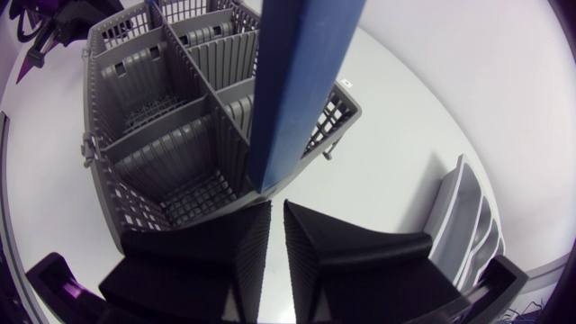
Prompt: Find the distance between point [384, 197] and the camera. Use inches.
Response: Somewhere near 9.3in.

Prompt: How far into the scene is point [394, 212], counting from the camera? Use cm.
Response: The depth is 22.9cm.

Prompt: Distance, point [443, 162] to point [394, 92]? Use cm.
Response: roughly 17.0cm

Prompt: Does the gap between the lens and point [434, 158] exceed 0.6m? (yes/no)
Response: no

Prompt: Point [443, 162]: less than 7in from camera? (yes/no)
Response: no

